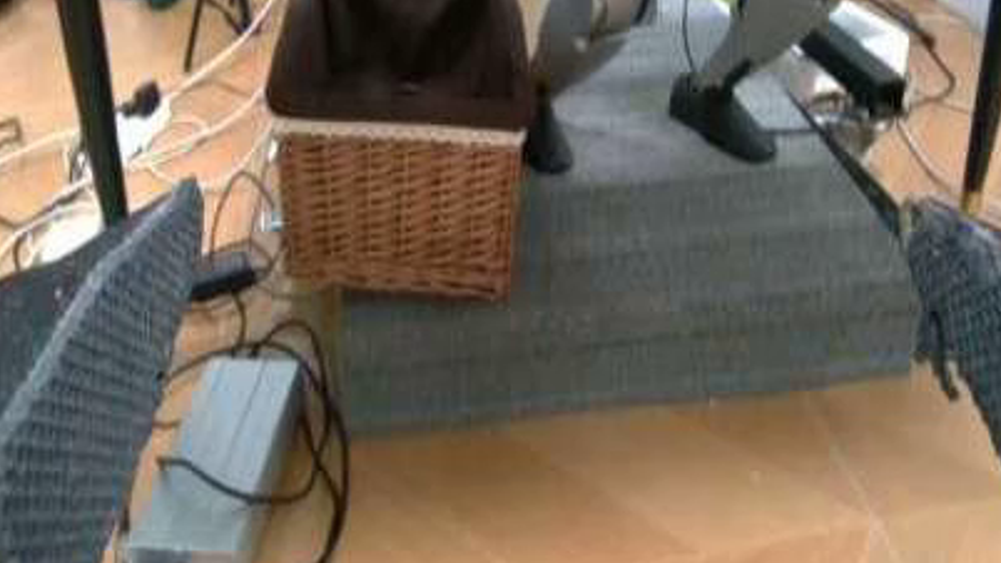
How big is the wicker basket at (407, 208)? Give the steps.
Actual size ≈ 28.7 cm
Endpoints: (282, 200), (515, 215)
Apparent size = √((515 − 282)² + (215 − 200)²) = 233 px
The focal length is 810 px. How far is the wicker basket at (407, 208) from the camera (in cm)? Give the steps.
Distance from the camera = focal length × actual size / apparent size = 810 × 28.7 / 233 = 99.8 cm
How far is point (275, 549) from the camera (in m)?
0.924
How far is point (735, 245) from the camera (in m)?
1.099
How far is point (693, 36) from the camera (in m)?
1.593
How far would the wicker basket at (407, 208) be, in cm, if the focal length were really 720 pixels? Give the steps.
Distance from the camera = focal length × actual size / apparent size = 720 × 28.7 / 233 = 88.7 cm
